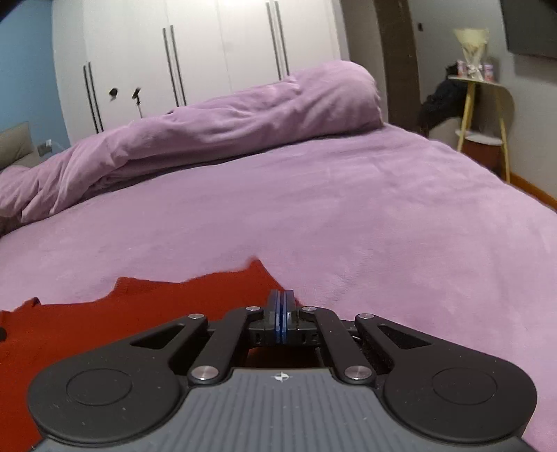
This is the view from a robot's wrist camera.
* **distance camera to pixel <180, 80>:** 161 cm
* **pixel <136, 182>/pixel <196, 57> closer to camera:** Pixel <136, 182>
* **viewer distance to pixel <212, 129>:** 58 cm
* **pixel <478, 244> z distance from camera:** 19 cm
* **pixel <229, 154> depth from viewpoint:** 60 cm
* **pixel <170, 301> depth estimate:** 19 cm
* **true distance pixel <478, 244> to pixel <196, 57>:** 206 cm
